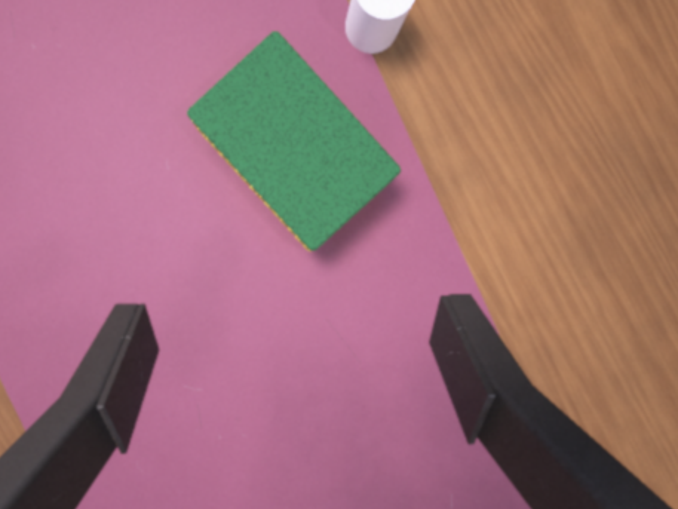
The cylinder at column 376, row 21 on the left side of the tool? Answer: Nope.
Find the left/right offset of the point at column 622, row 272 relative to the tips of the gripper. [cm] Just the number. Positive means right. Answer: 19.7
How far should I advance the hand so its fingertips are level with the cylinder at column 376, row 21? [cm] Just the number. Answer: 16.3
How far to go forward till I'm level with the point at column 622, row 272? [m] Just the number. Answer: 0.116
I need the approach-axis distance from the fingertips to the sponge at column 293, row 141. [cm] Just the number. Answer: 13.2
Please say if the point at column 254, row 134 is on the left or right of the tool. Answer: left
